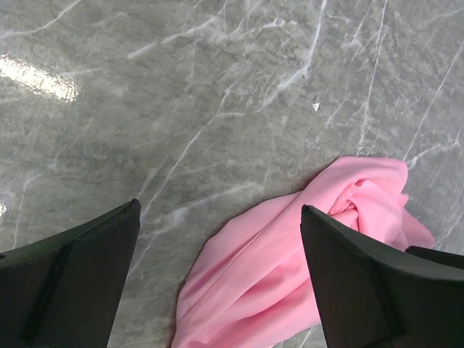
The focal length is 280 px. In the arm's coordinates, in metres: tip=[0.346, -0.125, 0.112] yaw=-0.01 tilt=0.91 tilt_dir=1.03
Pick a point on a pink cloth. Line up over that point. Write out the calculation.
Pink cloth: pixel (247, 295)
Spot straight below the gripper: (158, 182)
Offset right in the picture ≈ 0.066 m
Offset up in the picture ≈ -0.101 m
Picture right, in the arm's axes = (cos(yaw), sin(yaw)) = (cos(-0.01), sin(-0.01)) = (1.000, -0.010)
Picture up, in the arm's axes = (-sin(yaw), cos(yaw)) = (0.010, 1.000)
Move = offset right × picture right + offset up × picture up = 0.066 × (1.000, -0.010) + (-0.101) × (0.010, 1.000) = (0.065, -0.102) m
Goal = tip + move = (0.346, -0.125) + (0.065, -0.102) = (0.411, -0.227) m
Distance to move = √(0.065² + (-0.102)²) = 0.121 m
Lined up before moving (within 0.02 m)? 0.121 ≥ 0.02, so no
